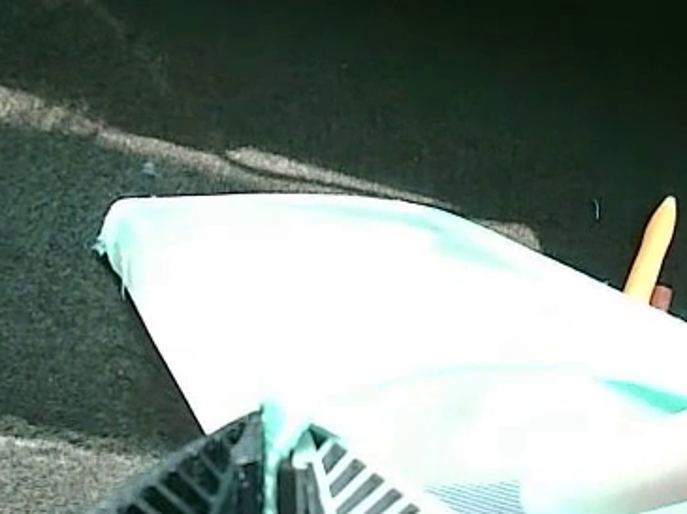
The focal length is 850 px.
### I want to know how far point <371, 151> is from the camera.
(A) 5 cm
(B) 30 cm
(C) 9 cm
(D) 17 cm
(B)

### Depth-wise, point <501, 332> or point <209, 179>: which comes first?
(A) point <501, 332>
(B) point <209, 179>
(A)

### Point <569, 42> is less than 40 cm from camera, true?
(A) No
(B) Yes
(B)

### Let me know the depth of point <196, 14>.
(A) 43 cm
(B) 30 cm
(B)

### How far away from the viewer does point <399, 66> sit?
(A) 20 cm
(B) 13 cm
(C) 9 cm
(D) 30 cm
(D)

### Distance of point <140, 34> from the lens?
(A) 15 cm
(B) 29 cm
(B)

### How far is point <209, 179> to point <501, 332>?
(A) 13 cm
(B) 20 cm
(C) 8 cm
(A)

